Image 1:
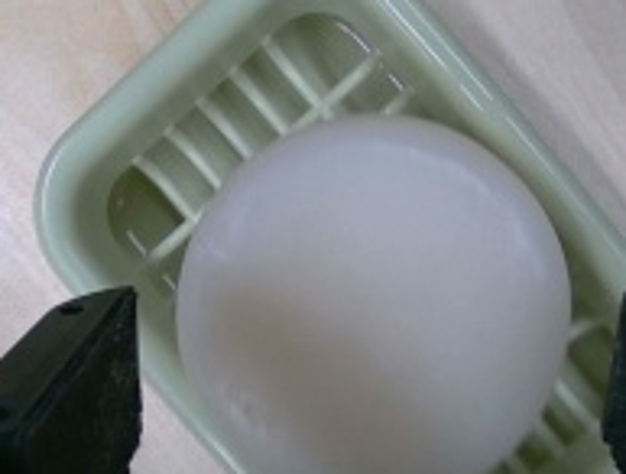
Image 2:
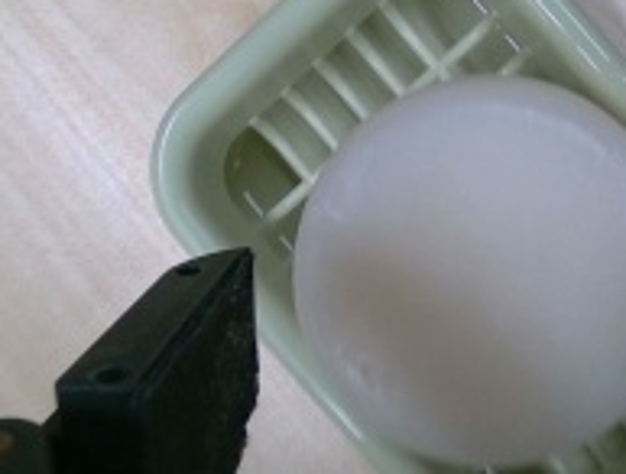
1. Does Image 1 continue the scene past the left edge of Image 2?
no
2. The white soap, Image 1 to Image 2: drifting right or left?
right
